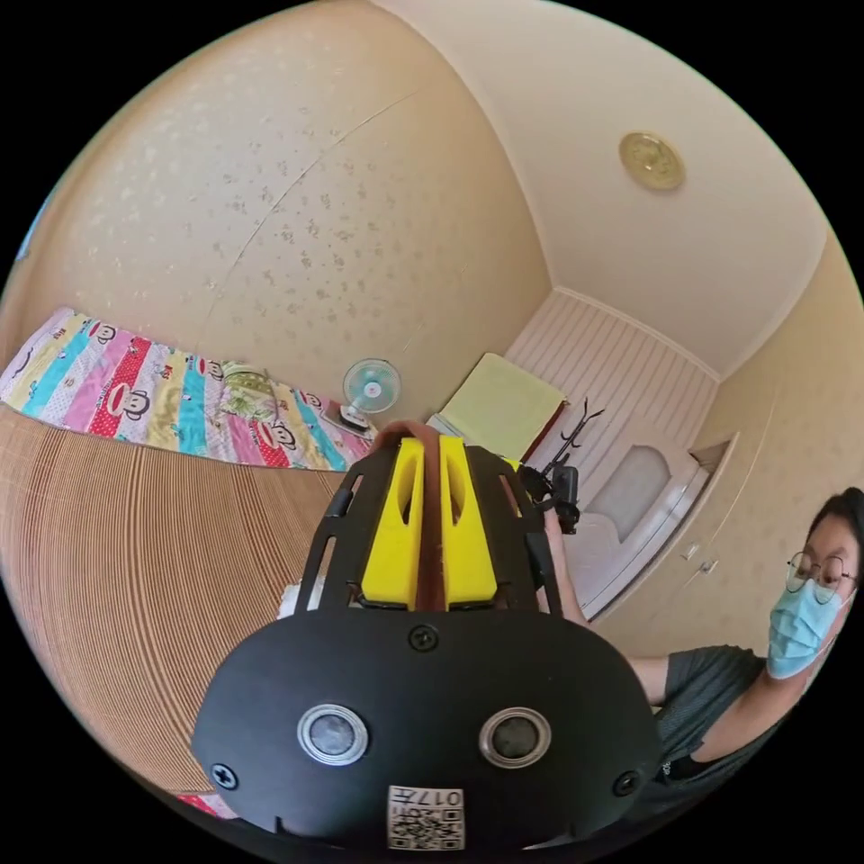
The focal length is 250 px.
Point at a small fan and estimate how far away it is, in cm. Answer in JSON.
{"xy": [370, 385], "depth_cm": 150.2}
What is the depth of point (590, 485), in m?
2.08
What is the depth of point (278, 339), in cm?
120.9
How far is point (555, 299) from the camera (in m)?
2.55
